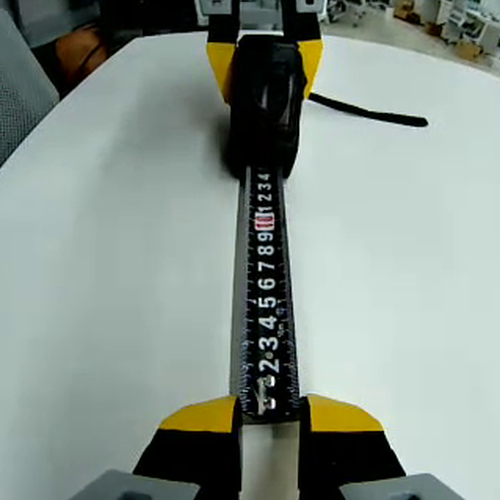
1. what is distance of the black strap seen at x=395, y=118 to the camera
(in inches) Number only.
12
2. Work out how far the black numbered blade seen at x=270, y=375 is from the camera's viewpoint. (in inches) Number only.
5
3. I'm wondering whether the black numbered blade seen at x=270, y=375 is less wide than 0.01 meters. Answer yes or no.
no
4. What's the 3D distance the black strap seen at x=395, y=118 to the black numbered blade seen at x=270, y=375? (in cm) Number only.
28
